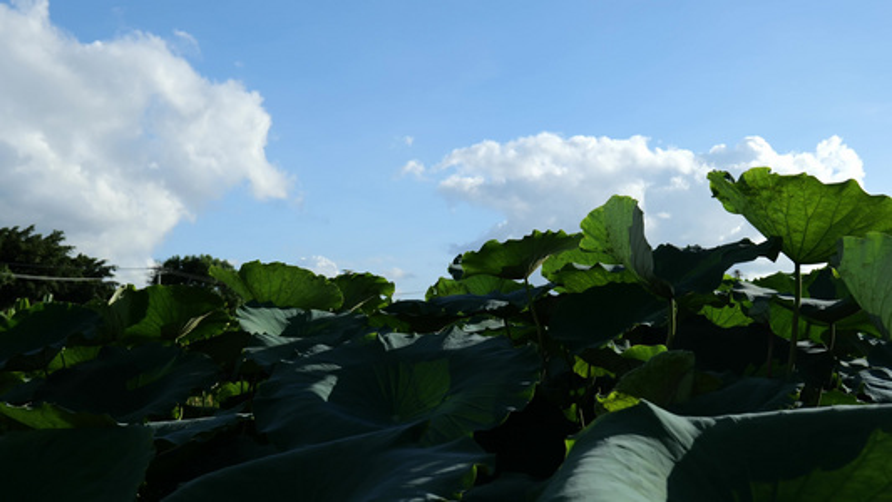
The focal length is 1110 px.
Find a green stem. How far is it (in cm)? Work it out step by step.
Location: (795, 320)
Edge pixels: (789, 377), (799, 263)
Size in pixels = √((799 − 789)² + (377 − 263)²) = 114 px
Physical size ≈ 32.0 cm
Distance from the camera = focal length × physical size / size in pixels = 1110 × 32.0 / 114 = 311.6 cm
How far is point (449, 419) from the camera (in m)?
3.057
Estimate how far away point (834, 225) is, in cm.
310.3
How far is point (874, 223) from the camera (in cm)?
309.8
